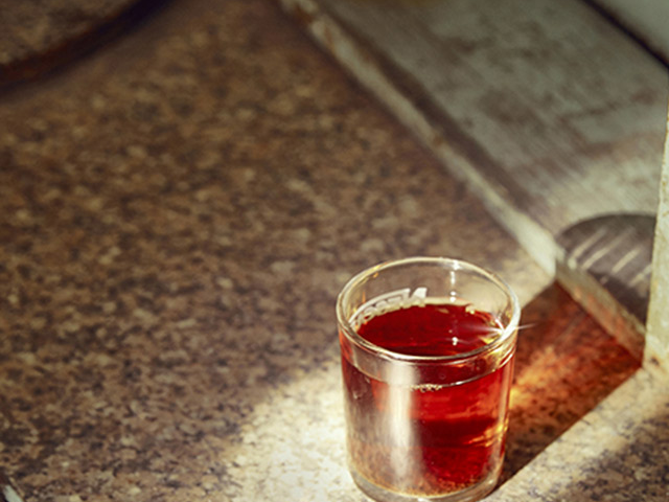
distance camera the glass rim
Give it in millimetres. Answer: ~628mm
How far does the glass rim extend at its longest in millimetres? Answer: ~73mm
